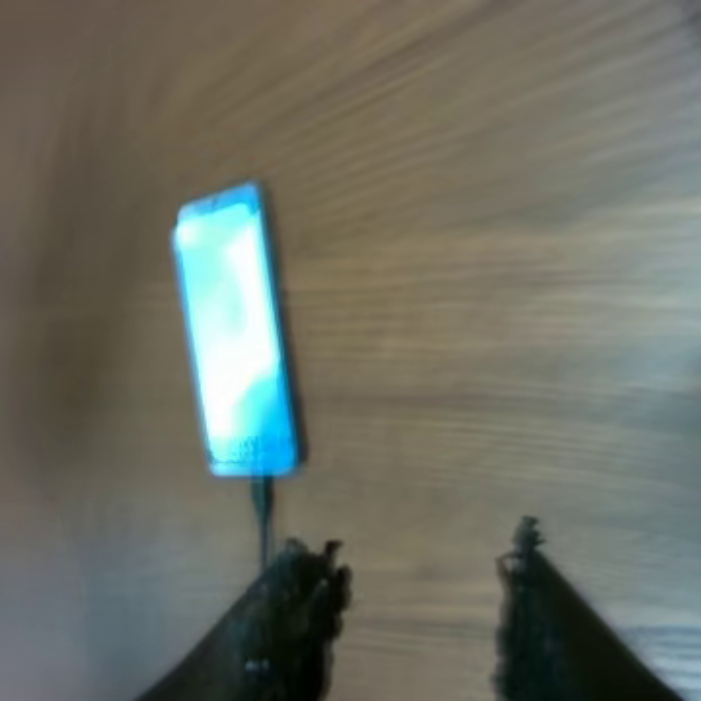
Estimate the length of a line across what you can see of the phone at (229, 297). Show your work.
Physical size ≈ 16.5 cm
Edge pixels: (213, 194), (258, 475)
Size in pixels = sqrt((258 - 213)^2 + (475 - 194)^2) = 285 px
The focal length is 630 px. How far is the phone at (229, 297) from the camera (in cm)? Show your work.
Depth = focal length * physical size / size in pixels = 630 * 16.5 / 285 = 36.5 cm
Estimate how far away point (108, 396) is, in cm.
44.7
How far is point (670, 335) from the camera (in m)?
0.247
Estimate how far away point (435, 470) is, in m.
0.310
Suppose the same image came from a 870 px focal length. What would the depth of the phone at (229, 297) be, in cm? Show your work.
Depth = focal length * physical size / size in pixels = 870 * 16.5 / 285 = 50.4 cm
